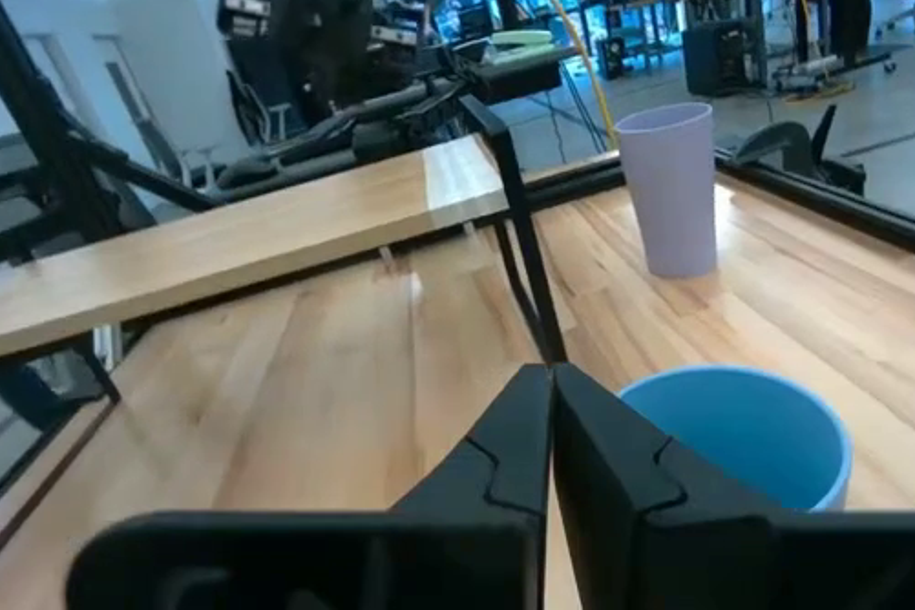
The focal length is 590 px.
**Question:** Looking at the gripper, is the blue cup @ (x=735, y=437) off to its left or its right?
**Answer:** right

**Question:** Along the approach axis only, how far from the fingertips to the blue cup @ (x=735, y=437), in mm?
**Answer:** ~89 millimeters

